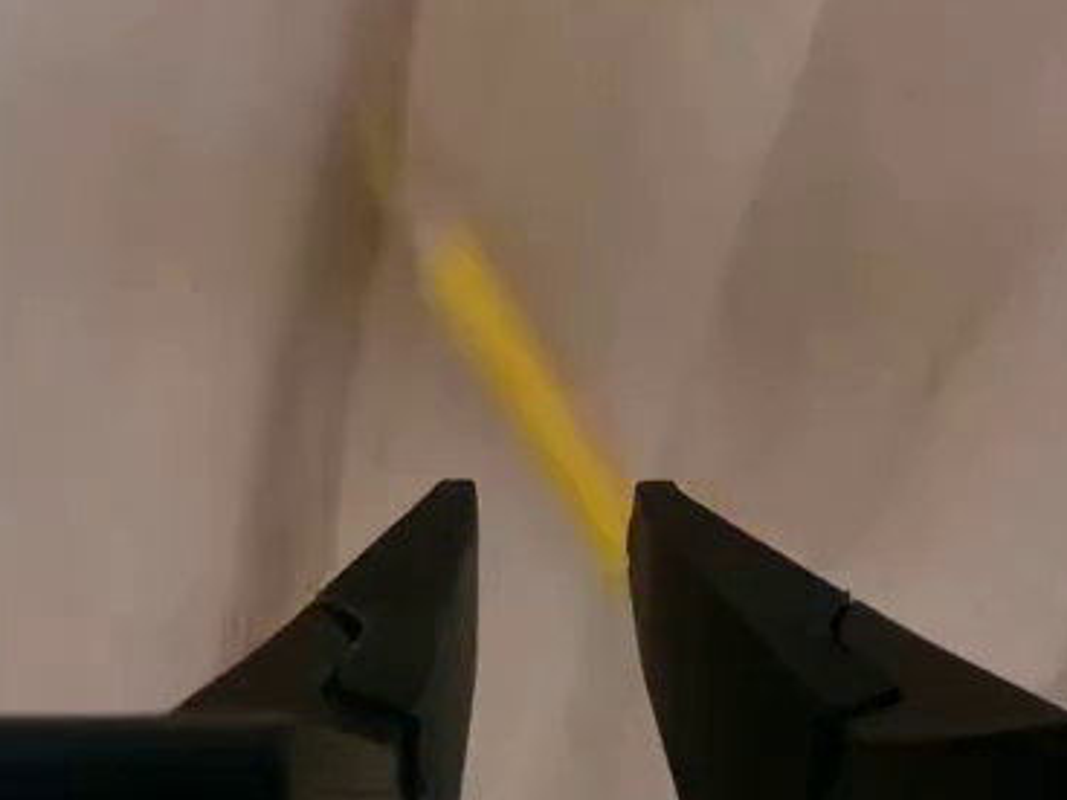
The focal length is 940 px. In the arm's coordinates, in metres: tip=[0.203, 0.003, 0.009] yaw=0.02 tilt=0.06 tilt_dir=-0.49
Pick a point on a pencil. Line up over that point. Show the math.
Pencil: at (505, 366)
Where the gripper would land: (544, 437)
Error right in the picture ≈ -0.006 m
Error up in the picture ≈ 0.011 m
Picture right, in the arm's axes = (cos(yaw), sin(yaw)) = (cos(0.02), sin(0.02)) = (1.000, 0.020)
Picture up, in the arm's axes = (-sin(yaw), cos(yaw)) = (-0.020, 1.000)
Move = error right × picture right + error up × picture up = -0.006 × (1.000, 0.020) + 0.011 × (-0.020, 1.000) = (-0.006, 0.011) m
New position = tip + move = (0.203, 0.003) + (-0.006, 0.011) = (0.197, 0.014) m
Length of the move = √((-0.006)² + 0.011²) = 0.013 m
Already lined up (within 0.02 m)? 0.013 < 0.02, so yes
